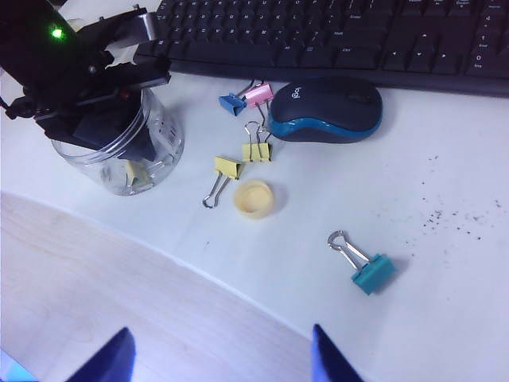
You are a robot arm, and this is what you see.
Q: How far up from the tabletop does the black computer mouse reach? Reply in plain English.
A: The black computer mouse rises 38 millimetres from the tabletop.
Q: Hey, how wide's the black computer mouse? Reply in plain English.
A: The physical width of the black computer mouse comes out to 55 millimetres.
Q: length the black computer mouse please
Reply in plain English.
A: The overall length of the black computer mouse works out to 92 millimetres.
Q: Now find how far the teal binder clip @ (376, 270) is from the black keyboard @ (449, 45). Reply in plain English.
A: As the crow flies, the black keyboard @ (449, 45) to the teal binder clip @ (376, 270) is 196 millimetres.
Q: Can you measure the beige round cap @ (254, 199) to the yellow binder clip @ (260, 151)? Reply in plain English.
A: The estimated distance from the yellow binder clip @ (260, 151) to the beige round cap @ (254, 199) is 47 millimetres.
